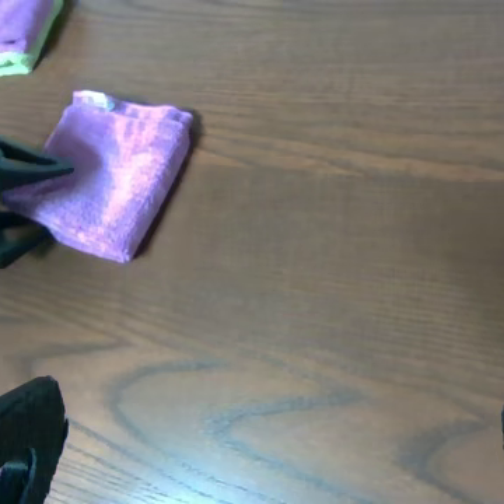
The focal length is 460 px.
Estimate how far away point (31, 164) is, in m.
0.393
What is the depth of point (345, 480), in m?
0.301
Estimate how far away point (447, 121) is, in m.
0.392
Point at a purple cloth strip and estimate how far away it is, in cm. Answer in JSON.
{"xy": [122, 140], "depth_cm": 44.4}
